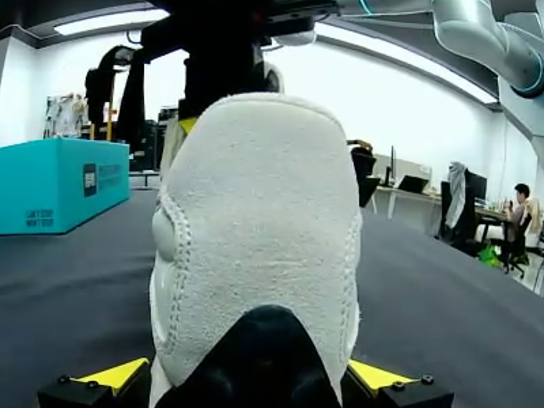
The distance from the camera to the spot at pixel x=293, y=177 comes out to eight centimetres.
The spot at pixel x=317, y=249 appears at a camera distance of seven centimetres.
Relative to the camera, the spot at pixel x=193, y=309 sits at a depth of seven centimetres.
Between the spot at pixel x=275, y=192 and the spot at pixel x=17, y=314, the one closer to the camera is the spot at pixel x=275, y=192.
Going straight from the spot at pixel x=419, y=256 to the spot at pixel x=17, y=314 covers forty-seven centimetres.
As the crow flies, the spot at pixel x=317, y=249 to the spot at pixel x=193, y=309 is four centimetres.
